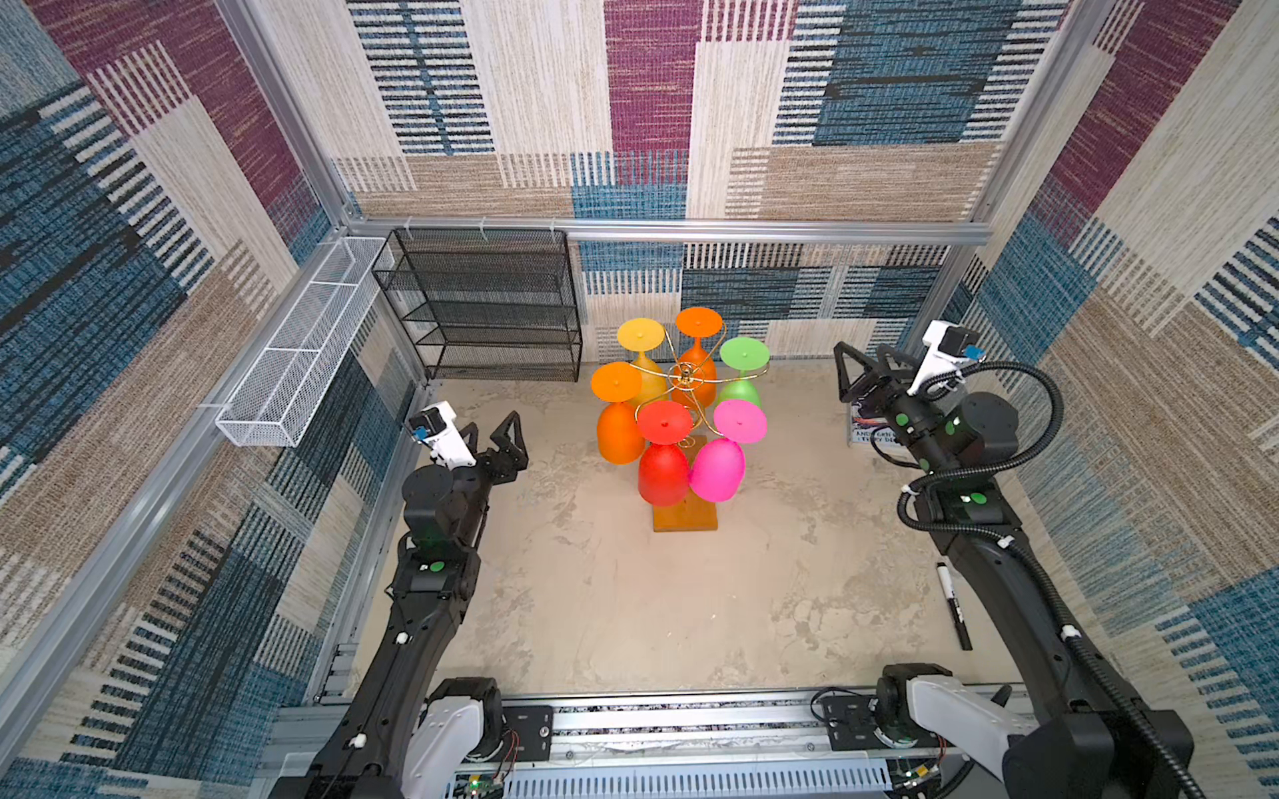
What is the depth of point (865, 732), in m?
0.741
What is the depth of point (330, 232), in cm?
92.6
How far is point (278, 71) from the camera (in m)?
0.758
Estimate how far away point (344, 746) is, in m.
0.417
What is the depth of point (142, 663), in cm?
56.6
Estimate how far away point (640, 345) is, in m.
0.788
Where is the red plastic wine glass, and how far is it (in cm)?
(663, 473), 75.8 cm
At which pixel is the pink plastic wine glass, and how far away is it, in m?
(717, 477), 0.784 m
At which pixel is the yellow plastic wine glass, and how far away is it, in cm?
(641, 335), 80.6 cm
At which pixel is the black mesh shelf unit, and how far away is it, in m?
(473, 304), 1.126 m
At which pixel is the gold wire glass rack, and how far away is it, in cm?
(687, 515), 96.1 cm
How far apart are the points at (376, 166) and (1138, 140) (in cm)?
114.6
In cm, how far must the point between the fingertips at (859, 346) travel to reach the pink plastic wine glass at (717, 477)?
28.0
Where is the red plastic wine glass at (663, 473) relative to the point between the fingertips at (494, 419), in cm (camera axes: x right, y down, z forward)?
25.4, 8.1, -0.2
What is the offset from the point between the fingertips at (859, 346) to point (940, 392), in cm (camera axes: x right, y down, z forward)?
6.0, 6.8, -9.1
